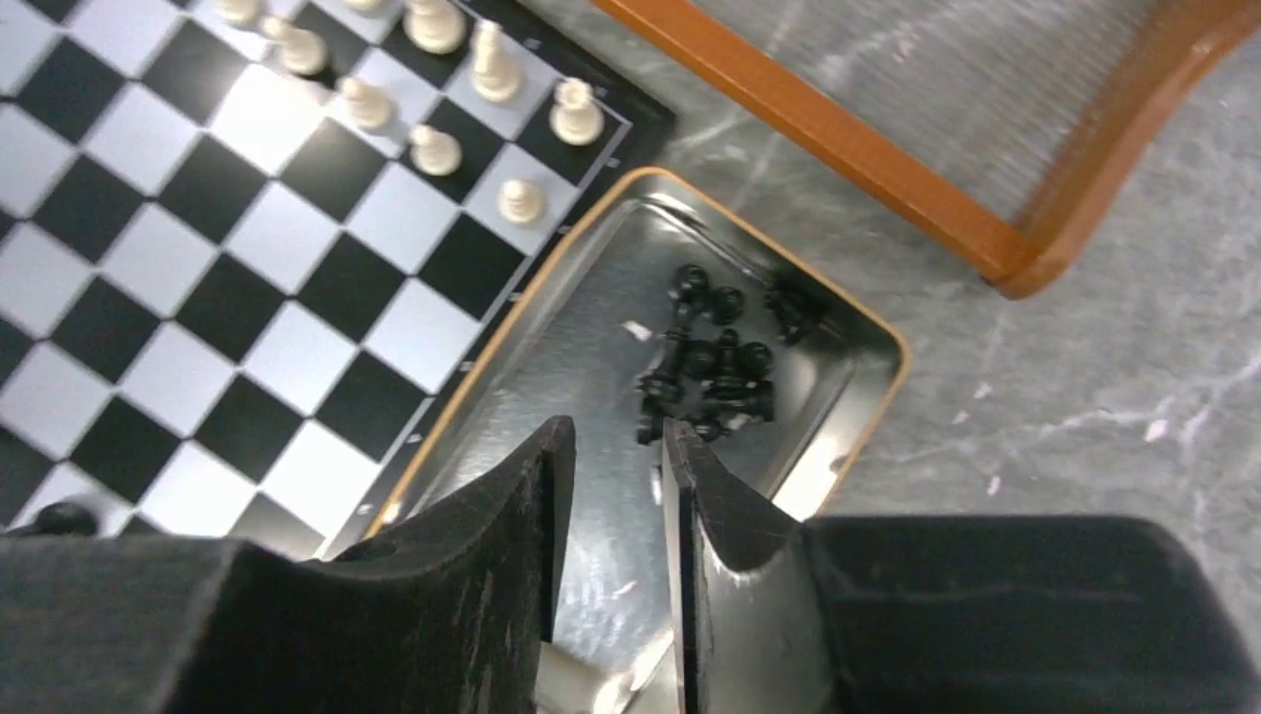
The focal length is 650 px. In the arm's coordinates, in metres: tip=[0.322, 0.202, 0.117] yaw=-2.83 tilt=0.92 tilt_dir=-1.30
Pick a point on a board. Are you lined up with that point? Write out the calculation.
Board: at (260, 283)
Spot straight below the gripper: (614, 413)
Gap right in the image ≈ -0.131 m
Gap up in the image ≈ 0.049 m
Image right, in the arm's axes = (cos(yaw), sin(yaw)) = (cos(-2.83), sin(-2.83)) = (-0.952, -0.307)
Image up, in the arm's axes = (-sin(yaw), cos(yaw)) = (0.307, -0.952)
Move = gap right × image right + gap up × image up = -0.131 × (-0.952, -0.307) + 0.049 × (0.307, -0.952) = (0.140, -0.006) m
New position = tip + move = (0.322, 0.202) + (0.140, -0.006) = (0.462, 0.196) m
Distance to move = √(0.140² + (-0.006)²) = 0.140 m
Lined up (within 0.02 m)? 0.140 ≥ 0.02, so no
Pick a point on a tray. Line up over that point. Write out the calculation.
Tray: at (562, 363)
Spot straight below the gripper: (614, 413)
Gap right in the image ≈ -0.021 m
Gap up in the image ≈ 0.020 m
Image right, in the arm's axes = (cos(yaw), sin(yaw)) = (cos(-2.83), sin(-2.83)) = (-0.952, -0.307)
Image up, in the arm's axes = (-sin(yaw), cos(yaw)) = (0.307, -0.952)
Move = gap right × image right + gap up × image up = -0.021 × (-0.952, -0.307) + 0.020 × (0.307, -0.952) = (0.026, -0.013) m
New position = tip + move = (0.322, 0.202) + (0.026, -0.013) = (0.348, 0.189) m
Distance to move = √(0.026² + (-0.013)²) = 0.029 m
Lined up to begin with (within 0.02 m)? 0.029 ≥ 0.02, so no
